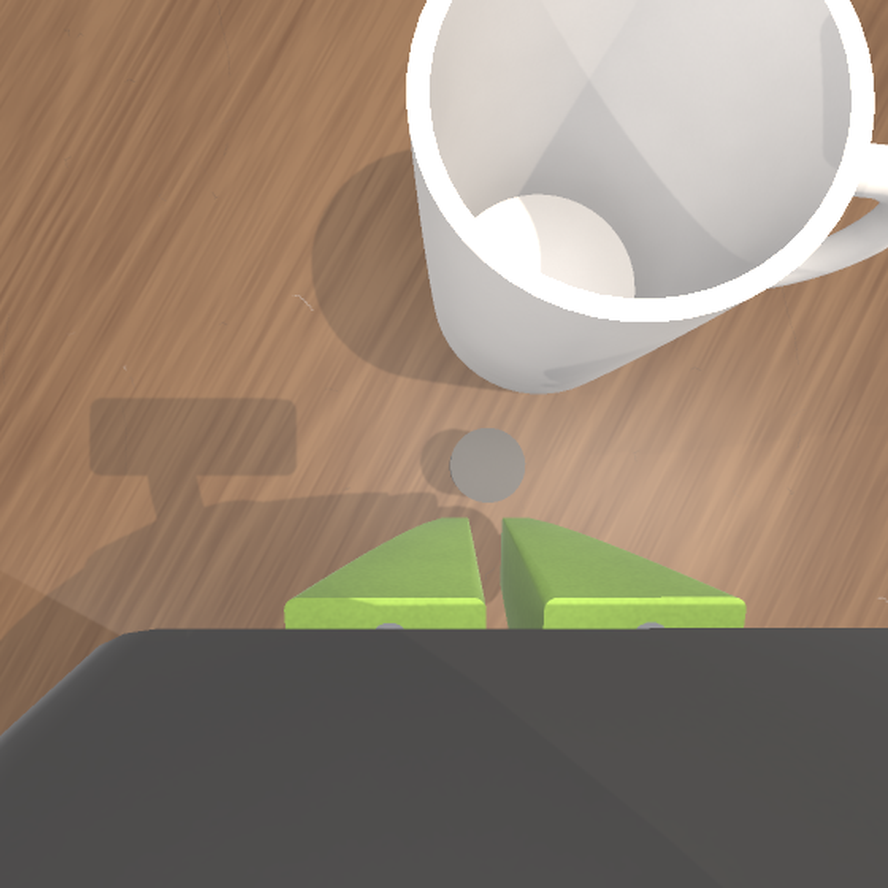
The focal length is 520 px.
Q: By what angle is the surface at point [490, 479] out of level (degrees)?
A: 0
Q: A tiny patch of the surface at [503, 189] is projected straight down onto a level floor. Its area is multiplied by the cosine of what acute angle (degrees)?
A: 88
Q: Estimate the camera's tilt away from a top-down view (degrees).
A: 3
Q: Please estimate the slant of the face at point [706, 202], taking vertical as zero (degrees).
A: 1
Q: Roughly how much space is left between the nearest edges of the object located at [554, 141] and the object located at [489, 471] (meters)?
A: 0.017
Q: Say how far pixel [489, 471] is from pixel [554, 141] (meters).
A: 0.105
